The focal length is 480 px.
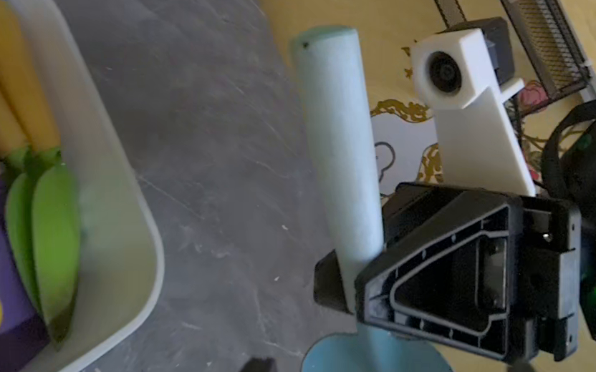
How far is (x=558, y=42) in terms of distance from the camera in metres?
0.595

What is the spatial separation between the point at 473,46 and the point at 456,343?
117mm

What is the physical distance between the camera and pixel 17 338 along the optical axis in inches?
12.29

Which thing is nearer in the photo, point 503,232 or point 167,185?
point 503,232

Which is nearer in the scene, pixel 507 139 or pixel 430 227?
pixel 430 227

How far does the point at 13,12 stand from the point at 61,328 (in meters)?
0.194

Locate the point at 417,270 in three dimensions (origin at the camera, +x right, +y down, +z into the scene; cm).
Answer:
(4.6, 2.9, 18.1)

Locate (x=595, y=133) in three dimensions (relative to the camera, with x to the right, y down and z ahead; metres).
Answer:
(0.167, -0.027, 0.243)

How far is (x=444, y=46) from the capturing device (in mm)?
206

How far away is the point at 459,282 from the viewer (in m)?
0.200

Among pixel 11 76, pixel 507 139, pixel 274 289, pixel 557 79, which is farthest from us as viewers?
pixel 557 79

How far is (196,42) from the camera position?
23.44 inches

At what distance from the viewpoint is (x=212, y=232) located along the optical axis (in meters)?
0.499

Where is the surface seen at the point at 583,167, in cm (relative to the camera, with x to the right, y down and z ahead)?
(15.9, -0.9, 24.6)

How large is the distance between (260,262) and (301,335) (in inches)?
3.51

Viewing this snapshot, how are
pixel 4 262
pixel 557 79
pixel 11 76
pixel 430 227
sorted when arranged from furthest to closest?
pixel 557 79 > pixel 11 76 > pixel 4 262 > pixel 430 227

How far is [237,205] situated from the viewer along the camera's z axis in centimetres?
54.6

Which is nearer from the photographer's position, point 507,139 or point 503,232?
point 503,232

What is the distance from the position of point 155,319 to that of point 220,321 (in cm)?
6.9

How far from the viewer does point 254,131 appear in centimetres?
62.5

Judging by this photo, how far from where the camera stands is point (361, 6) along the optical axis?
768mm

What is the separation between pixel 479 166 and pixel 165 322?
29.0 centimetres

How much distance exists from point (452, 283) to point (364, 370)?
0.049 m
